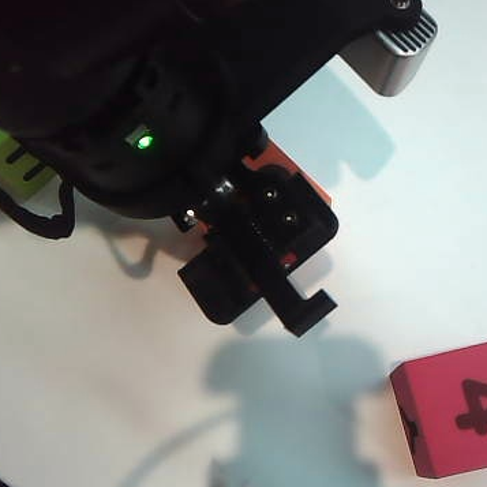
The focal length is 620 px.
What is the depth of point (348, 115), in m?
0.362
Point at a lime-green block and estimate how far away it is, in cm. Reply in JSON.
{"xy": [17, 173], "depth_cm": 32.9}
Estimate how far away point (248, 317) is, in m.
0.327
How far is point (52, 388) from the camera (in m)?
0.319
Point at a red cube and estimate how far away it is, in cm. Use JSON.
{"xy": [471, 415], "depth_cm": 26.2}
